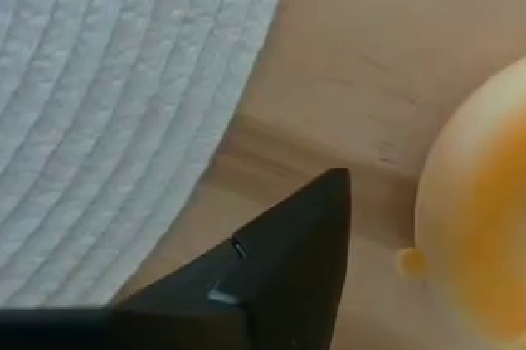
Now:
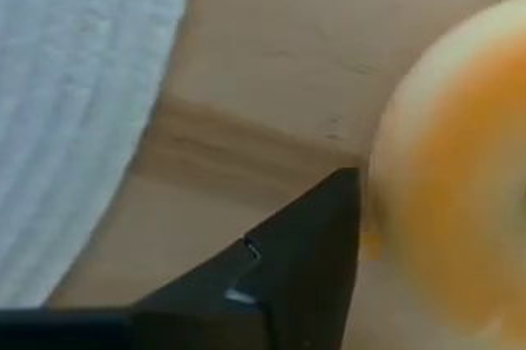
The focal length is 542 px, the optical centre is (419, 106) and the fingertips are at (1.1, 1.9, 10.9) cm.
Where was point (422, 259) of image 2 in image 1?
[465, 278]
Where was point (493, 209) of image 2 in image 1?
out of view
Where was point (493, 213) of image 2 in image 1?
out of view
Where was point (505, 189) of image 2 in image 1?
out of view
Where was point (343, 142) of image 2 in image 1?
[395, 167]
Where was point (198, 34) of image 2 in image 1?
[274, 63]
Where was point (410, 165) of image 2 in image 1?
[454, 190]
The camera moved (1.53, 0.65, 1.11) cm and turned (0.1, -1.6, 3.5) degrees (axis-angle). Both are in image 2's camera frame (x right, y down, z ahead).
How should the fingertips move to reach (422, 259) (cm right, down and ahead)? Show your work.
In image 1: (465, 278)
Lens distortion: small
Corrected for the turn = (465, 278) rotated by (-0.1, 1.6, -3.5) degrees = (491, 276)
Disparity in x = 491 - 422 = 69 px
Pixels from centre = 491 - 419 = 72 px
Depth = (focal length × move right - pixels from centre × move ahead) / disparity = (542 × 1.53 - 72 × 1.11) / 69 = (829.26 - 79.92) / 69 = 749.34 / 69 = 10.9 cm
Right of the camera = (x - centre x) × depth / focal length = (422 - 419) × 10.9 / 542 = 0.1 cm
Down from the camera = (y - centre y) × depth / focal length = (259 - 106) × 10.9 / 542 = 3.1 cm
From the fingertips = (right, down, depth) - fingertips = (0.1, 3.1, 10.9) - (1.1, 1.9, 10.9) = (-1.0, 1.2, 0.0) cm
Between the fingers? maybe
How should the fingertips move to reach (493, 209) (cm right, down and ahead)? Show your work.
In image 1: out of view, so can't triangulate
Depth ≈ 10.9 cm
Right of the camera = (x - centre x) × depth / focal length = (493 - 419) × 10.9 / 542 = 1.5 cm
Down from the camera = (y - centre y) × depth / focal length = (209 - 106) × 10.9 / 542 = 2.1 cm
From the fingertips = (right, down, depth) - fingertips = (1.5, 2.1, 10.9) - (1.1, 1.9, 10.9) = (0.4, 0.2, 0.0) cm
Between the fingers? yes
